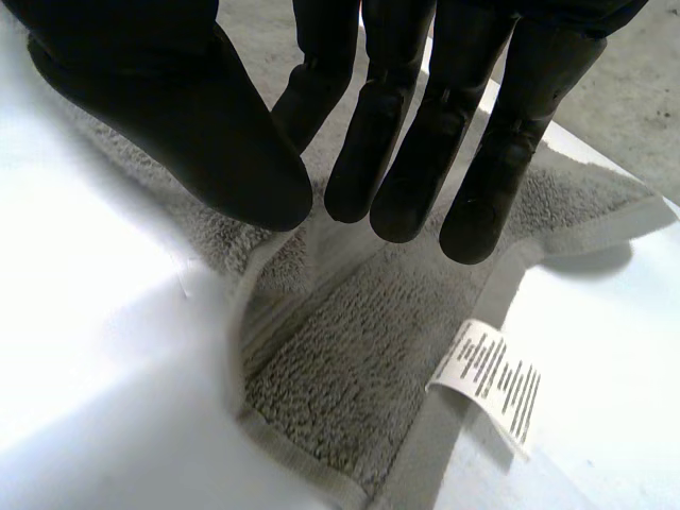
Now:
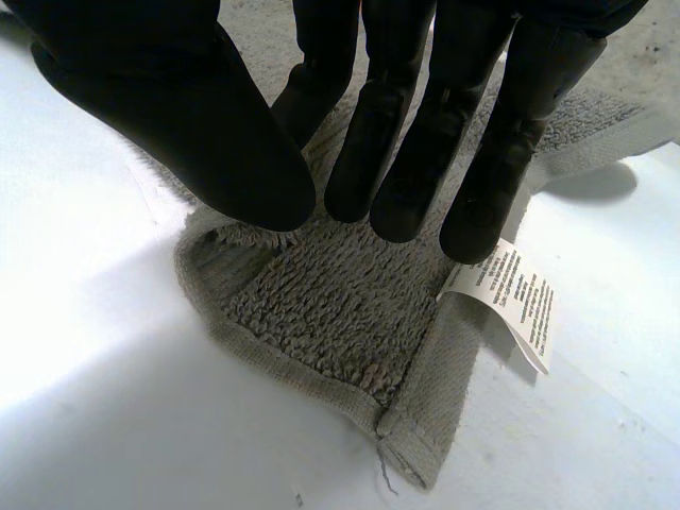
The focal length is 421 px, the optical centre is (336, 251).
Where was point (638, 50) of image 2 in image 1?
[649, 114]
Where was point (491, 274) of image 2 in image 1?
[476, 365]
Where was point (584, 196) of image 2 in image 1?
[578, 271]
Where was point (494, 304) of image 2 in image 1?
[476, 396]
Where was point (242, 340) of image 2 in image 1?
[256, 424]
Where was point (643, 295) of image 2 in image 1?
[619, 382]
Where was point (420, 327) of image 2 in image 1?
[407, 418]
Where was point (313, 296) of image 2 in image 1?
[318, 385]
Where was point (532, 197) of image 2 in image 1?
[527, 271]
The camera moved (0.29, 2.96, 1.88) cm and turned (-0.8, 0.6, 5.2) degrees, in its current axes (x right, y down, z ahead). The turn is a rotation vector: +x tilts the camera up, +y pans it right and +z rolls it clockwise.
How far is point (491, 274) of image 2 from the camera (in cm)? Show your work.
Same point in image 1: (476, 365)
Lens distortion: small
Without the rotation = (476, 365) rotated by (0.8, -0.6, -5.2) degrees = (480, 345)
Shift in y = 345 - 274 = 71 px
Pixels from centre = 345 - 251 = 94 px
Depth = (focal length * move down - pixels from centre * move ahead) / shift = (421 * 2.96 - 94 * 1.88) / 71 = (1246.16 - 176.72) / 71 = 1069.44 / 71 = 15.1 cm
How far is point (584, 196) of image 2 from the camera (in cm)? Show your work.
Same point in image 1: (578, 271)
Lens distortion: small
Without the rotation = (578, 271) rotated by (0.8, -0.6, -5.2) degrees = (573, 243)
Shift in y = 243 - 196 = 47 px
Pixels from centre = 243 - 251 = -8 px
Depth = (focal length * move down - pixels from centre * move ahead) / shift = (421 * 2.96 - (-8) * 1.88) / 47 = (1246.16 - (-15.04)) / 47 = 1261.2 / 47 = 26.8 cm
